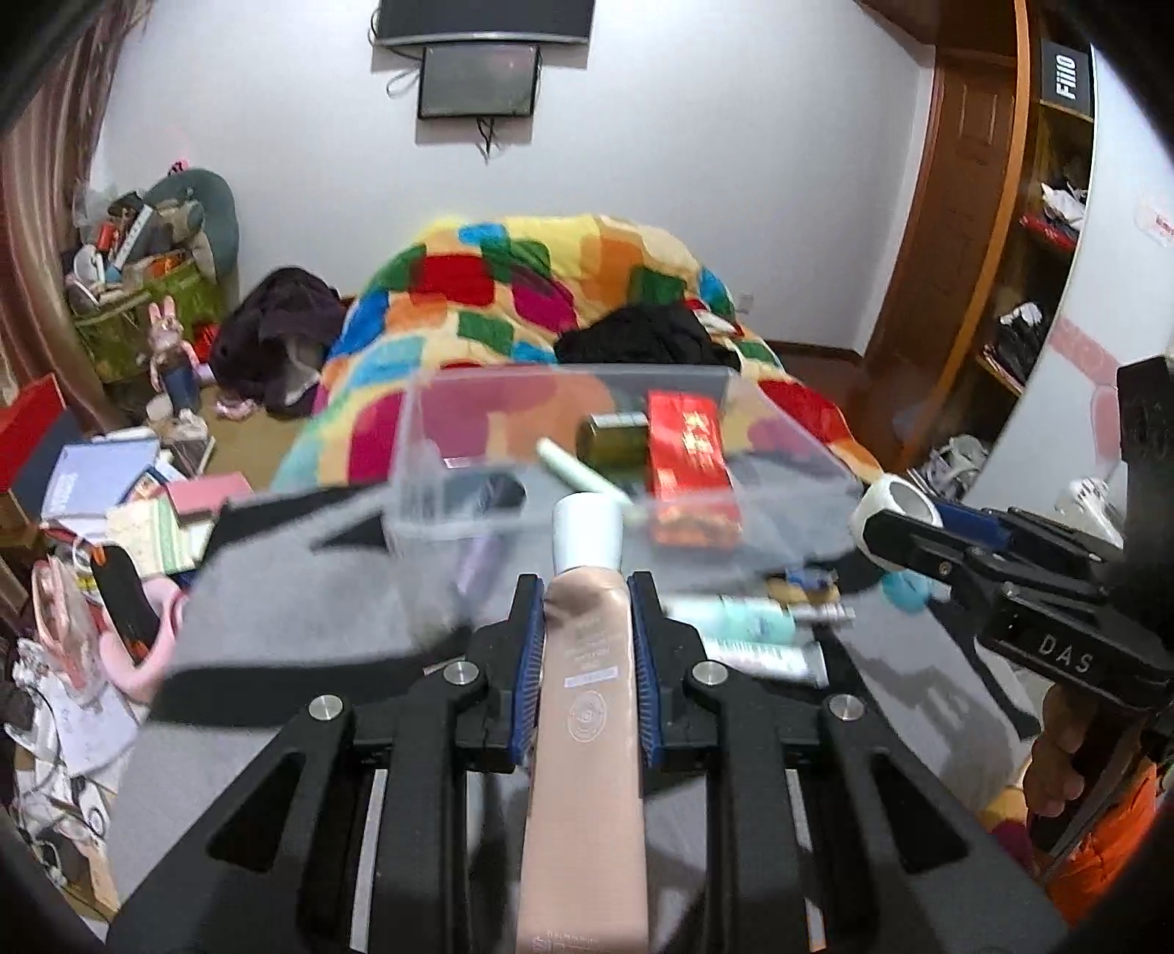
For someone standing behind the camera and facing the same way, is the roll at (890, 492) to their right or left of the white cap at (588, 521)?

right

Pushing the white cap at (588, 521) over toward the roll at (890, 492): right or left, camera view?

right

